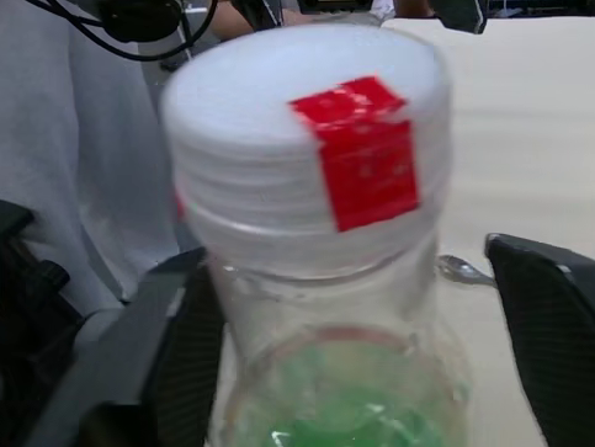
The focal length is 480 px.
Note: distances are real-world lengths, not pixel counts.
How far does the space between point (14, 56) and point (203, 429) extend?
76.9cm

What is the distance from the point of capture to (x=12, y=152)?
29.13 inches

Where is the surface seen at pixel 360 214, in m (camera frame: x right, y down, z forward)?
(0.008, -0.001, 0.062)

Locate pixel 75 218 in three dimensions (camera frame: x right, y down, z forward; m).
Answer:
(-0.394, -0.009, 0.875)

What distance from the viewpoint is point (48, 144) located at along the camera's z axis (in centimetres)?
77.1

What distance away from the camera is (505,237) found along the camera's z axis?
0.318ft

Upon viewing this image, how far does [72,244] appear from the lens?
0.87 metres

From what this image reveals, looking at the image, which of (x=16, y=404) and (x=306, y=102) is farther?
(x=16, y=404)

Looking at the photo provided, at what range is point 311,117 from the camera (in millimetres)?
61

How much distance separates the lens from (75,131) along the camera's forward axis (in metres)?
0.82

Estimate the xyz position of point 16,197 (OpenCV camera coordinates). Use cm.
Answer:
(-43.6, -4.0, 76.3)

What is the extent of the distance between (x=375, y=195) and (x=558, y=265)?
0.118ft

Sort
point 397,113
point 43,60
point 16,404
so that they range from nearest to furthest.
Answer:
point 397,113 → point 16,404 → point 43,60

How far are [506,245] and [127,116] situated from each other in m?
0.89

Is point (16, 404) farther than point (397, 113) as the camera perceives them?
Yes

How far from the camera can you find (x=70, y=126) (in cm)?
80.5

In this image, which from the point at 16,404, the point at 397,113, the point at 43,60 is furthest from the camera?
the point at 43,60

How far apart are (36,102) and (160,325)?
78.7 cm

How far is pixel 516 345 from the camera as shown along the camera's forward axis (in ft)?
0.28

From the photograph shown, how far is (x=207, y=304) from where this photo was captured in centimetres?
8.0

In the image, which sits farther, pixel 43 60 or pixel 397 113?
pixel 43 60

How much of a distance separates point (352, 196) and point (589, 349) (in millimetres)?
40
